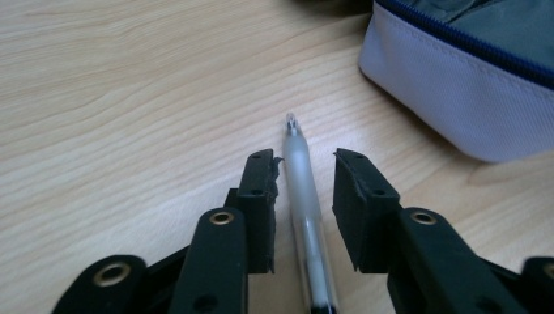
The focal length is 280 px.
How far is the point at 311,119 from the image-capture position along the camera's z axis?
0.146 m

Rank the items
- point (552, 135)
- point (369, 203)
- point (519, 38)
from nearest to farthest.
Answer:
point (369, 203) < point (552, 135) < point (519, 38)

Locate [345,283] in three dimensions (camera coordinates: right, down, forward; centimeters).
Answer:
(2.6, 4.8, 10.7)

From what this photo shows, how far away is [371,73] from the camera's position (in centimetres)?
15.2

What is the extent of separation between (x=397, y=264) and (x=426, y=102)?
3.28 inches

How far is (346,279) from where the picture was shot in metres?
0.107

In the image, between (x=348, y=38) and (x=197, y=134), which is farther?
(x=348, y=38)

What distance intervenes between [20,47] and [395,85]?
8.65 inches

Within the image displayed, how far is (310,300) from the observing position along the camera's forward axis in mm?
83

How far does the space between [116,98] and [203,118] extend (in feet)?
0.165

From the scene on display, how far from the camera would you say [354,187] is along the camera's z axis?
0.265 feet

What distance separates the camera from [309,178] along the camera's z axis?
0.332 feet

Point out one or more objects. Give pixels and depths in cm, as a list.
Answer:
- pen (302, 179): 10.0 cm

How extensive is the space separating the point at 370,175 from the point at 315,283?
0.117 ft

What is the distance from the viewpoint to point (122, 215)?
0.120 m

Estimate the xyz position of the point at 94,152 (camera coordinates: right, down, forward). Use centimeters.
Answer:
(-8.8, -0.2, 13.6)

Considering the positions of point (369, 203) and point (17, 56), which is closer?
point (369, 203)

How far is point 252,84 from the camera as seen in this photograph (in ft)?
0.519
